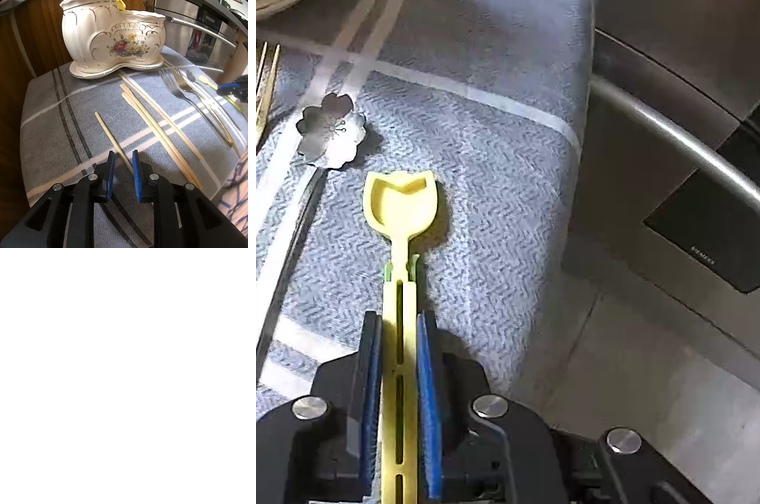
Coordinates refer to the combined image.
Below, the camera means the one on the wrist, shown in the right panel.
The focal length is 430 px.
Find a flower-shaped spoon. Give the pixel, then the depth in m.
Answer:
(331, 130), 0.142 m

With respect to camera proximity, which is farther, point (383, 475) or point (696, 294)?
point (696, 294)

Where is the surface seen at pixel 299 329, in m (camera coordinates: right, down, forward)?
(-0.063, 0.025, 0.119)

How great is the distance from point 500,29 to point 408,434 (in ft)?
0.590

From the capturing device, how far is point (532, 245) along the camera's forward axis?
150 mm

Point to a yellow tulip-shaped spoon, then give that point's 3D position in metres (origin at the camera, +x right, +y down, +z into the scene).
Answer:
(401,212), at (-0.035, -0.013, 0.139)

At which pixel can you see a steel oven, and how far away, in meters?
[747,81], 0.303 meters

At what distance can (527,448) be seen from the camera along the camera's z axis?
6.9 cm

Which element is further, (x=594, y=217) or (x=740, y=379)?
(x=740, y=379)

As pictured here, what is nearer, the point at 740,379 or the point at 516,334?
the point at 516,334

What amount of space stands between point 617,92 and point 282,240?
0.303 metres

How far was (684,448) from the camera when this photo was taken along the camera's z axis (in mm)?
691

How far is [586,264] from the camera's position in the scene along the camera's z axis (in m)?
0.687

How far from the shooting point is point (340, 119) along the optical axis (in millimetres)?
142

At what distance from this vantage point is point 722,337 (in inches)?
25.90

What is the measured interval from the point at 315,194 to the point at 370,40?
8.4 centimetres

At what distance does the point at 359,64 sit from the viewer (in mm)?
162

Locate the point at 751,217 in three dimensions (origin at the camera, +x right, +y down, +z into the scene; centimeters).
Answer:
(27.9, -3.2, 42.2)

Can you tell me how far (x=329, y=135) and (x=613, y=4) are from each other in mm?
282

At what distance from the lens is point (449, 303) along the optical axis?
13.4 centimetres
